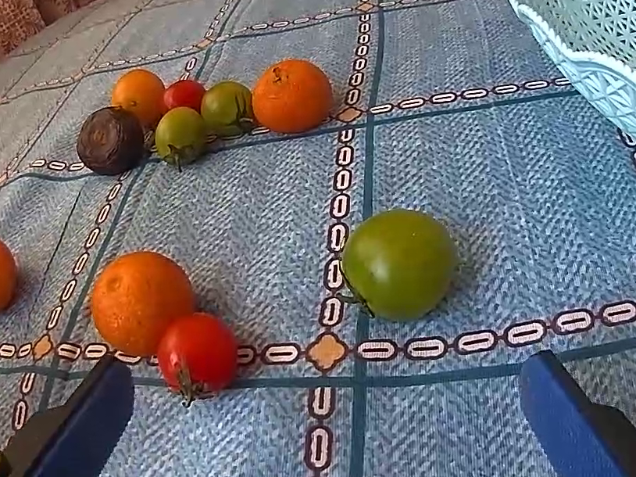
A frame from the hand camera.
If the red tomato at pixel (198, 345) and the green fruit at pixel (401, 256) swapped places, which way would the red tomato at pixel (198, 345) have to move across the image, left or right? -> right
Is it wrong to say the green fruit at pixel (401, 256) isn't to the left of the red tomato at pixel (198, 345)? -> no
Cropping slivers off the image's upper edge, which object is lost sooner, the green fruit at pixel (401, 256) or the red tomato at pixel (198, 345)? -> the green fruit
